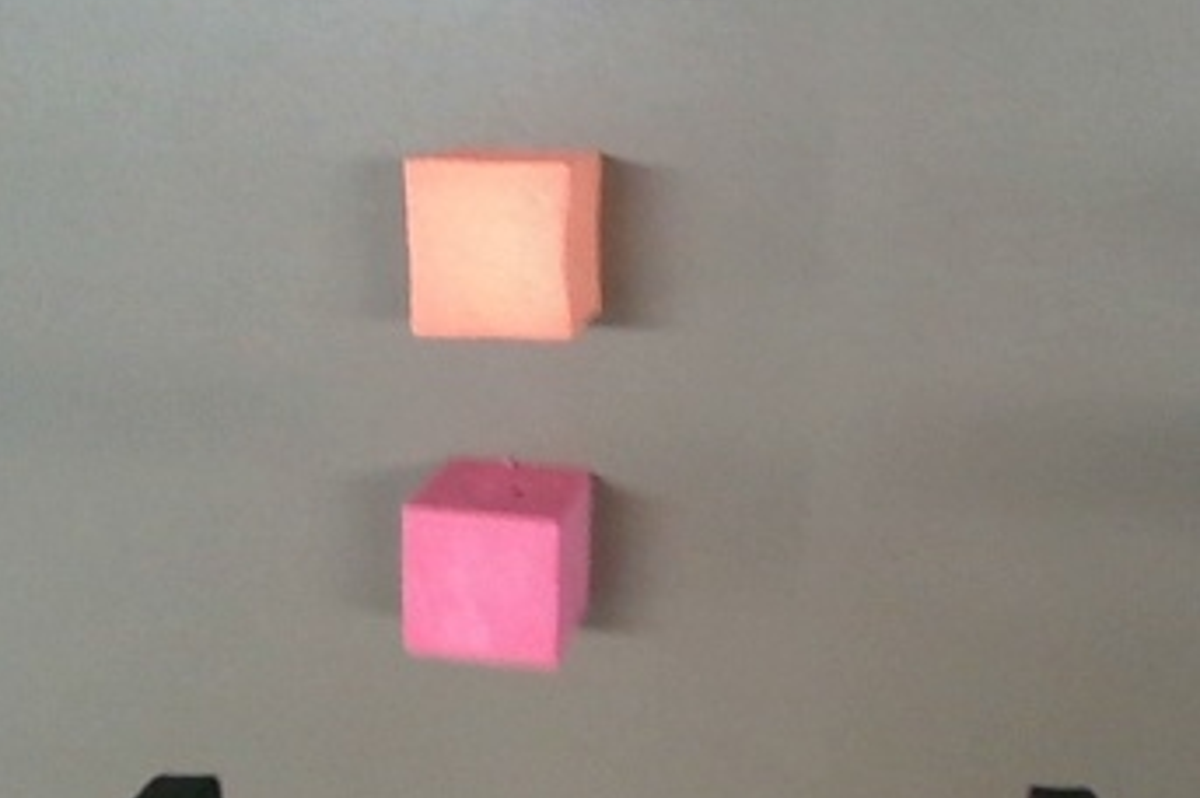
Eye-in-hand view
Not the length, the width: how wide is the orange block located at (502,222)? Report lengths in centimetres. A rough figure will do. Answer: ~7 cm
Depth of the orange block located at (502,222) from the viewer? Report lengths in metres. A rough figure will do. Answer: ~0.47 m
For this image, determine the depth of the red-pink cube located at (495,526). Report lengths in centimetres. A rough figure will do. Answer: ~50 cm
